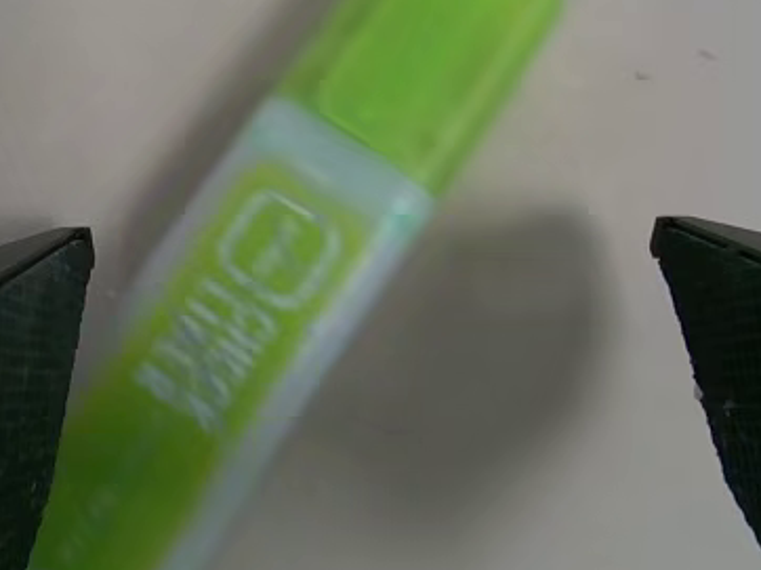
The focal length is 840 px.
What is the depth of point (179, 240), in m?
0.105
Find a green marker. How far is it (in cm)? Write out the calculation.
Pixel: (280, 308)
Edges: (153, 252), (329, 367)
Size in the image = sqrt((329 - 153)^2 + (367 - 252)^2) = 210 px
Real size ≈ 2.7 cm
Depth = focal length * real size / size in the image = 840 * 2.7 / 210 = 10.8 cm
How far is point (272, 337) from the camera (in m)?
0.100
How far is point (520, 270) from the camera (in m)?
0.121
